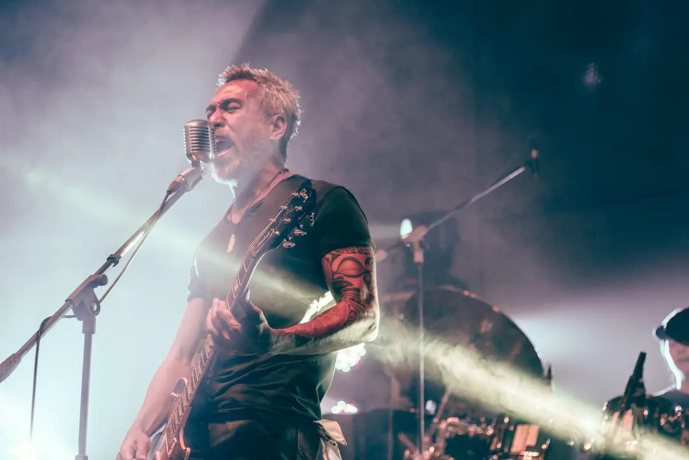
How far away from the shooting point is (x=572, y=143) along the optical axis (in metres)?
5.31

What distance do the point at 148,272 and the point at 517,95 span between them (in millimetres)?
3450

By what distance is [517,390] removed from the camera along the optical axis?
3900 millimetres

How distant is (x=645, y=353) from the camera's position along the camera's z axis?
11.1 feet

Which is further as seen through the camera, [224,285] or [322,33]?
[322,33]

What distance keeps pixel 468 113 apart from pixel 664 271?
6.79 ft

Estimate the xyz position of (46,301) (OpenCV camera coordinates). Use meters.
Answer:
(-2.30, 0.55, 4.88)

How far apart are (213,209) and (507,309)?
267 cm

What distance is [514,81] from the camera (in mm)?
5469

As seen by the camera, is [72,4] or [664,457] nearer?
[664,457]

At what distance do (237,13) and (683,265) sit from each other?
13.2 feet

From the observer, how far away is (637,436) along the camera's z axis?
3.32 meters

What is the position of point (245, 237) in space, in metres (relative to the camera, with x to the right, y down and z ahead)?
(-0.34, 0.03, 2.15)

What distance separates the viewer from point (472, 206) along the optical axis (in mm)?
5898

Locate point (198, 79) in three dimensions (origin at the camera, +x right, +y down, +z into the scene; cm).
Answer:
(-122, -126, 527)

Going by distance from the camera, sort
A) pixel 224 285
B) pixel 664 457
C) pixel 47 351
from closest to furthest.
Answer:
pixel 224 285 → pixel 664 457 → pixel 47 351

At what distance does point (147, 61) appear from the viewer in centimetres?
511

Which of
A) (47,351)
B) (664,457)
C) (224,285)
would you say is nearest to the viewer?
(224,285)

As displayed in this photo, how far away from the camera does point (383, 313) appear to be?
461cm

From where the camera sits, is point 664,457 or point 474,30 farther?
point 474,30

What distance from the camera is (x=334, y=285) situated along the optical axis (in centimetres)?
186

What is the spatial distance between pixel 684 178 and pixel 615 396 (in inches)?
69.3

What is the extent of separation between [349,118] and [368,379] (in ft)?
7.66
